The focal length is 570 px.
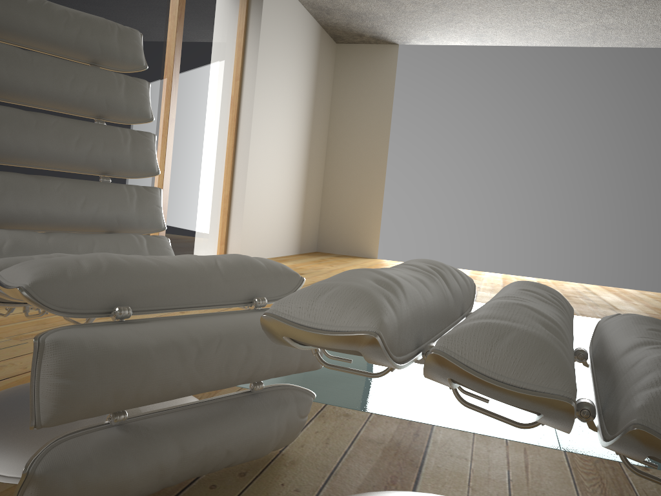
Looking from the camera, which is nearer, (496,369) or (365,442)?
(496,369)

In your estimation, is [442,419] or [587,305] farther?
[587,305]

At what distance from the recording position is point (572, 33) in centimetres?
559

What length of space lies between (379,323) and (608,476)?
979 mm

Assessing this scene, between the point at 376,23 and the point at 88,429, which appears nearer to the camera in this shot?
the point at 88,429

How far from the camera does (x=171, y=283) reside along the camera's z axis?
3.16 feet

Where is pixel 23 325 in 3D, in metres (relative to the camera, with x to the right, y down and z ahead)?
(-1.07, 0.33, 1.99)

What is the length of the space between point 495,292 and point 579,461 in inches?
125

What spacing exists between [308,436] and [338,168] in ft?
18.2

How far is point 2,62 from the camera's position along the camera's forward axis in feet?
4.26

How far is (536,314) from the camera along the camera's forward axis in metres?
0.57

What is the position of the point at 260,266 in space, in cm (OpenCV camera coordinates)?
(-14, 7, 113)

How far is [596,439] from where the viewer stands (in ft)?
4.66

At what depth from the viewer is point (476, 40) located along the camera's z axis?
239 inches

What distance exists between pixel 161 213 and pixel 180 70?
8.69 ft

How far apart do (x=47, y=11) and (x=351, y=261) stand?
15.1ft

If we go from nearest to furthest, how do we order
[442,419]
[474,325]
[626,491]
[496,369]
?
[496,369] → [474,325] → [626,491] → [442,419]

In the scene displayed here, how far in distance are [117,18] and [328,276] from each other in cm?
226

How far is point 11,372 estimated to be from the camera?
150cm

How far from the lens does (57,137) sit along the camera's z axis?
136 centimetres

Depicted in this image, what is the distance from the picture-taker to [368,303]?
541 millimetres

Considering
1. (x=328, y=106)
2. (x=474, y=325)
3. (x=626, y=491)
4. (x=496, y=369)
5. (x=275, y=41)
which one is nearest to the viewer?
(x=496, y=369)

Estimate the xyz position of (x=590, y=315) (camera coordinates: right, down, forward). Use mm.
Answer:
(1653, 537, 3632)
